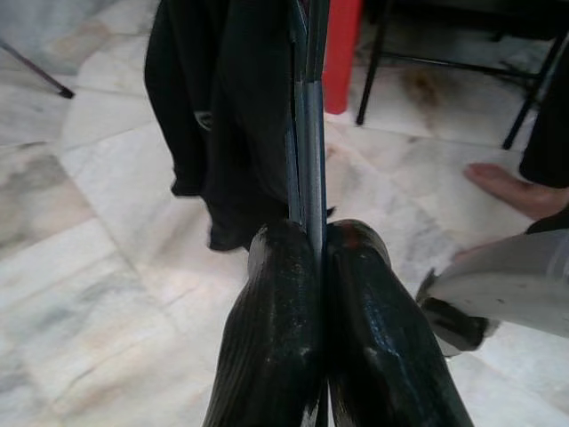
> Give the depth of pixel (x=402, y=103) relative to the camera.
about 106.3 centimeters
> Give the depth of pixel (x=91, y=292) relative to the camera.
about 76.5 centimeters
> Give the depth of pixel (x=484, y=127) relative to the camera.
about 102.6 centimeters
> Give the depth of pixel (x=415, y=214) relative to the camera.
about 90.4 centimeters
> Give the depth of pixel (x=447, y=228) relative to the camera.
about 88.9 centimeters
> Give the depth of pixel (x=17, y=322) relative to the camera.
about 73.1 centimeters
